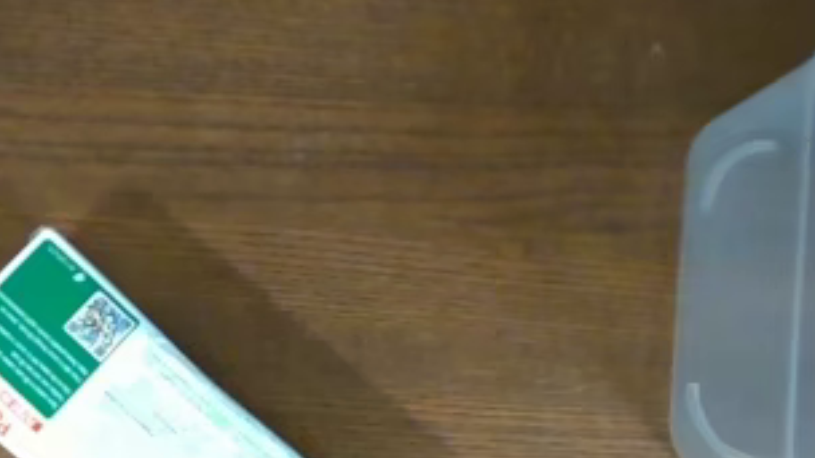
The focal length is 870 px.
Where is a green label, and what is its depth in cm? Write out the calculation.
Position in the image: (52, 322)
Opposite edges: (1, 376), (92, 279)
Size in pixels = √((92 - 1)² + (376 - 279)²) = 133 px
True size ≈ 3.4 cm
Distance from the camera = focal length × true size / size in pixels = 870 × 3.4 / 133 = 22.2 cm
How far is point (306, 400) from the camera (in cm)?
25.6
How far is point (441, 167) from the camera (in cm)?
26.4
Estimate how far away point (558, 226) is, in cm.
26.6
